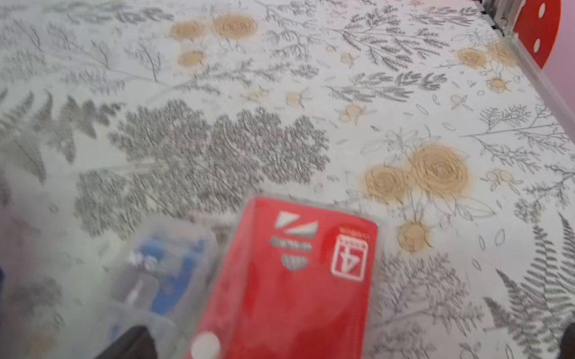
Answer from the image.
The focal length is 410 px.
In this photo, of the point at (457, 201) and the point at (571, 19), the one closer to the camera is the point at (457, 201).
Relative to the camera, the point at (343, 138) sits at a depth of 29.6 cm.
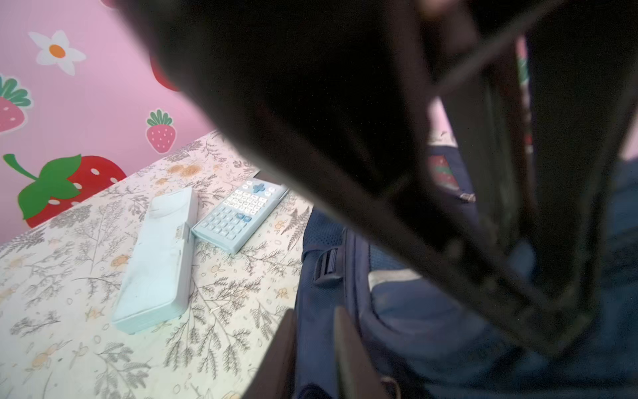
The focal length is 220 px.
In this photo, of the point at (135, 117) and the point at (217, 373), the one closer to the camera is the point at (217, 373).
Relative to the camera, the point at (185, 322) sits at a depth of 23.5 cm.
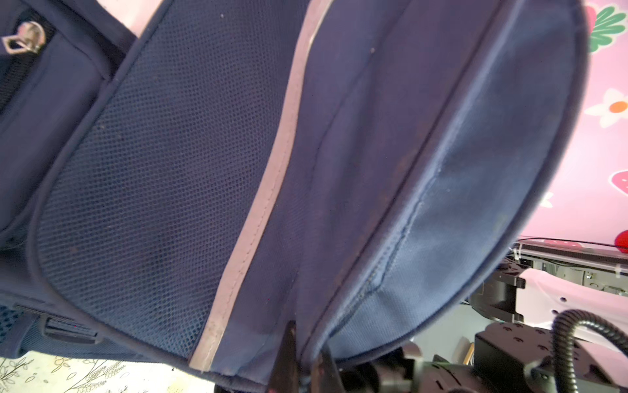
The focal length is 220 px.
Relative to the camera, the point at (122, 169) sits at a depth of 10.6 cm.
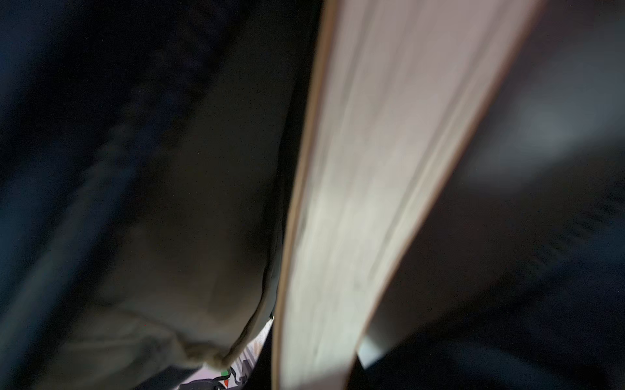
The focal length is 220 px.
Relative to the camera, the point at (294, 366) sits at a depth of 6.2 cm.
